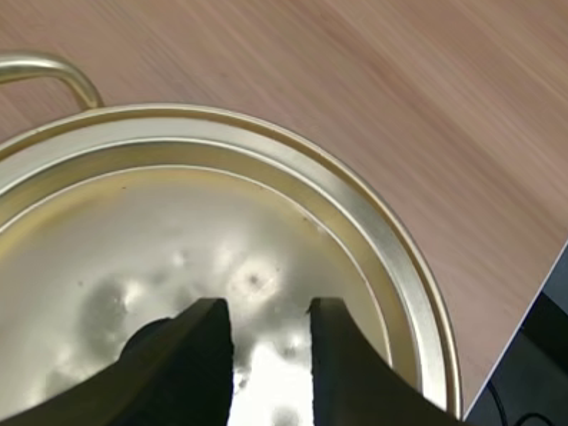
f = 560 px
Operator: Which has the lower depth value, the spot at pixel column 100, row 390 or the spot at pixel column 85, row 62? Tell me briefly.
Robot: Going with the spot at pixel column 100, row 390.
Operator: how about the spot at pixel column 561, row 416, is it farther than 200 cm from the camera
Yes or no?
Robot: No.
Operator: Measure how far the spot at pixel column 492, row 183 and the spot at pixel column 551, row 388 are from each other. Tell me briefly.
Robot: Straight line: 90.5 cm.
Operator: What's the z-distance of the spot at pixel column 265, row 73 from the camera? Tell me briefly.
Robot: 30.2 cm or so.
Operator: In the actual world, the spot at pixel column 561, row 416 is how far from the spot at pixel column 100, row 390? Tell me briefly.
Robot: Somewhere around 116.1 cm.
